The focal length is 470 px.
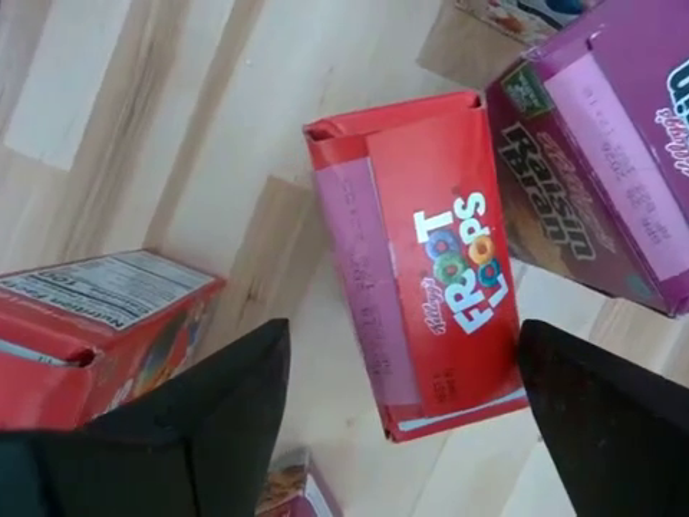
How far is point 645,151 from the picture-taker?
9.9cm

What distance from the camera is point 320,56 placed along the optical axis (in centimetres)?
21.8

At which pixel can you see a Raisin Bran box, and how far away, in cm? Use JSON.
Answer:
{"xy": [653, 144], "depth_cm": 9.8}

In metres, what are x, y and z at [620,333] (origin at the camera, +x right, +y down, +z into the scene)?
(0.139, 0.038, 0.226)

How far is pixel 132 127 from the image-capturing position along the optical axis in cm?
22.3

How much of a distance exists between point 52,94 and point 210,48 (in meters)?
0.077

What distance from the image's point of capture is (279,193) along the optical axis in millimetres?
225

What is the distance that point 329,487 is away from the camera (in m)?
0.238

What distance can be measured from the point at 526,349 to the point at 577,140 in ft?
0.158

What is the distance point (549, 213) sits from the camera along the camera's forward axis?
0.463ft

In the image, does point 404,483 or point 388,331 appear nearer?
point 388,331

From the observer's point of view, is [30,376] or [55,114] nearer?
[30,376]

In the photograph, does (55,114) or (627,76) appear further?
(55,114)

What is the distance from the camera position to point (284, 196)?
0.225 meters

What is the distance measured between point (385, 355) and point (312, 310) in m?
0.133

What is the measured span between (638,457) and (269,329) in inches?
2.67

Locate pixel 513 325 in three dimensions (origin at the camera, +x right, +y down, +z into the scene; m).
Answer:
(0.037, 0.015, 0.101)

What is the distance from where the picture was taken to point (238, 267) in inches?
8.99
